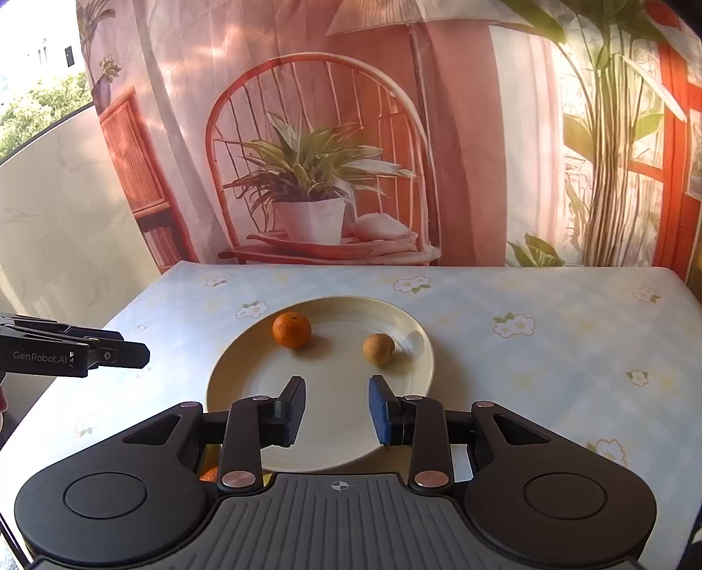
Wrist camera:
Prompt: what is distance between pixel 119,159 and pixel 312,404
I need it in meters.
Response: My estimate is 0.753 meters.

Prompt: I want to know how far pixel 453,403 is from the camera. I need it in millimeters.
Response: Estimated at 239 millimeters.

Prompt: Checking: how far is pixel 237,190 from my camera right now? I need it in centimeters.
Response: Pixel 237,190 sits about 57.7 centimeters away.

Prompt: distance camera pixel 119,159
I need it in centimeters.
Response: About 60.9 centimeters from the camera.

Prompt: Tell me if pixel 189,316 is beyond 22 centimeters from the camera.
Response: yes

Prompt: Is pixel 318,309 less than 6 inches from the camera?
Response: no

